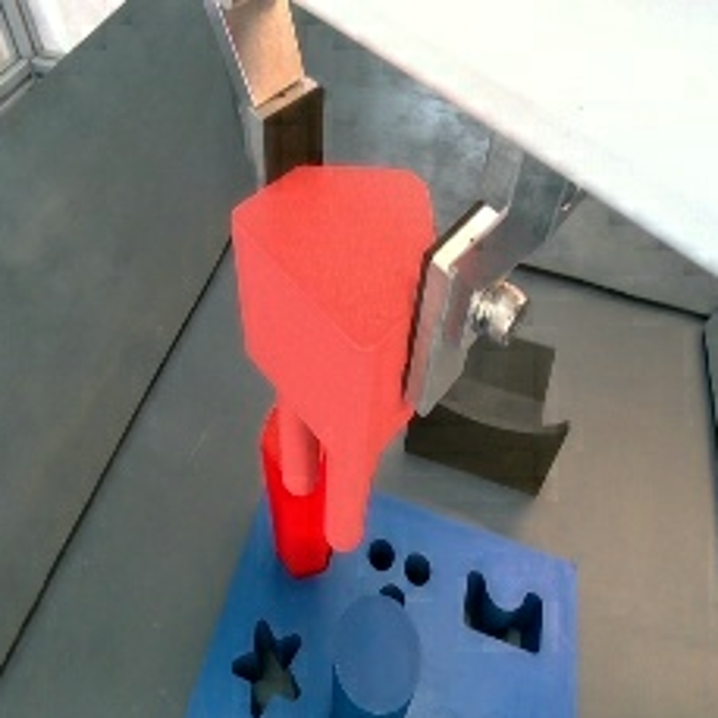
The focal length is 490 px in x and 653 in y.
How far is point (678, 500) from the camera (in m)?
0.42
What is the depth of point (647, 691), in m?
0.35
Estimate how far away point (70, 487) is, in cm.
41.3
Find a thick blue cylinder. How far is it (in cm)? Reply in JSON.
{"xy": [377, 650], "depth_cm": 22.1}
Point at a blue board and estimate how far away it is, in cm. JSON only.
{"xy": [493, 710], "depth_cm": 30.1}
